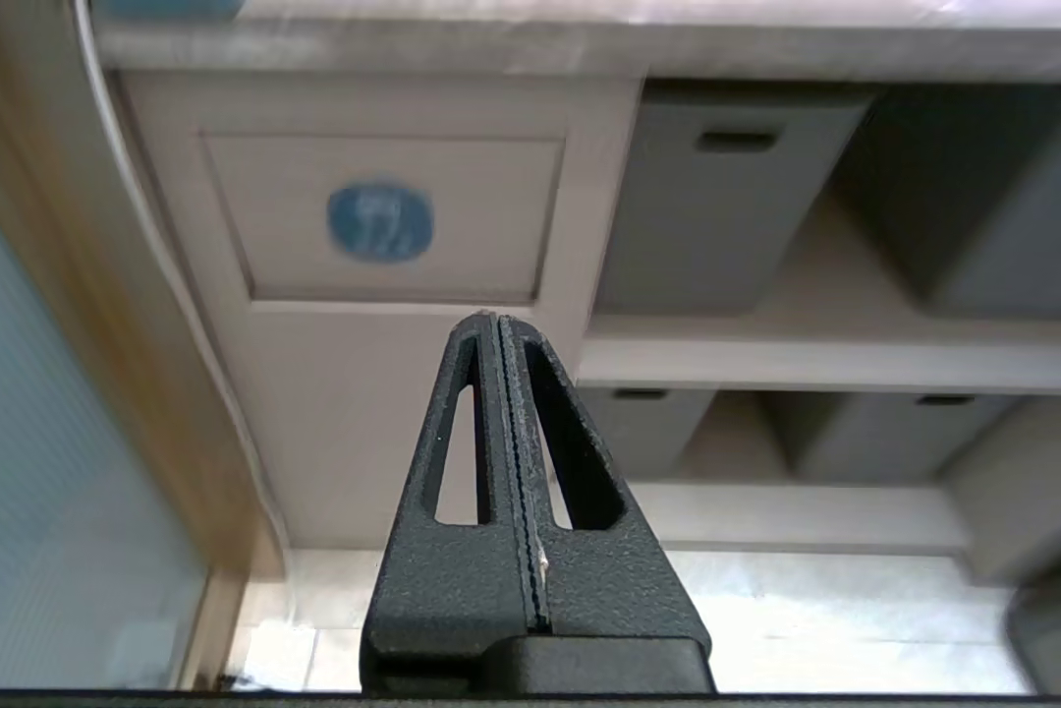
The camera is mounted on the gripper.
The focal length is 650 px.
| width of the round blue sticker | 9.9 cm |
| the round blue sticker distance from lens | 59.6 cm |
